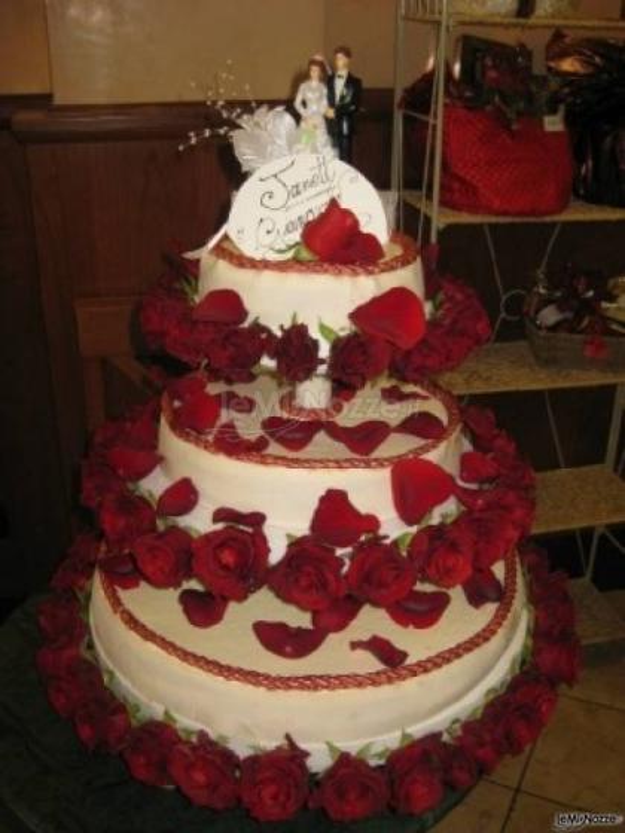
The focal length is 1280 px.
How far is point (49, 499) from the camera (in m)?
1.967
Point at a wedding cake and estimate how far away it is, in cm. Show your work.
Position in the image: (305, 533)
Opposite edges: (305, 153), (310, 805)
Apparent size = sqrt((310 - 305)^2 + (805 - 153)^2) = 652 px
Real size ≈ 57.5 cm
Depth = focal length * real size / apparent size = 1280 * 57.5 / 652 = 112.9 cm
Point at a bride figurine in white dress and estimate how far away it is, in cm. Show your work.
Position in the image: (313, 109)
Opposite edges: (313, 152), (316, 55)
Apparent size = sqrt((316 - 313)^2 + (152 - 55)^2) = 97 px
Real size ≈ 9.0 cm
Depth = focal length * real size / apparent size = 1280 * 9.0 / 97 = 118.8 cm
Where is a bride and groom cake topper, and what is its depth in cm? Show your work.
Position in the image: (329, 104)
Opposite edges: (325, 148), (337, 46)
Apparent size = sqrt((337 - 325)^2 + (148 - 46)^2) = 103 px
Real size ≈ 10.1 cm
Depth = focal length * real size / apparent size = 1280 * 10.1 / 103 = 125.5 cm
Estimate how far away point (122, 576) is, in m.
1.165
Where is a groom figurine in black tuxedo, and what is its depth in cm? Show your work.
Position in the image: (343, 103)
Opposite edges: (343, 46), (343, 159)
Apparent size = 159 - 46 = 113 px
Real size ≈ 11.6 cm
Depth = focal length * real size / apparent size = 1280 * 11.6 / 113 = 131.4 cm
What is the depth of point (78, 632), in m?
1.203
